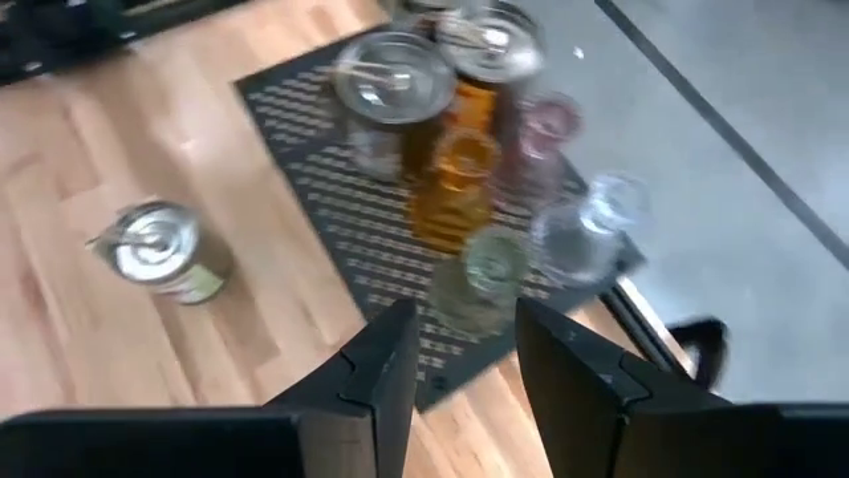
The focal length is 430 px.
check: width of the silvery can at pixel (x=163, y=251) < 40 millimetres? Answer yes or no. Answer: no
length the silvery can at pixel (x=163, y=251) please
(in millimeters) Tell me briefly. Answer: 108 millimetres end to end.
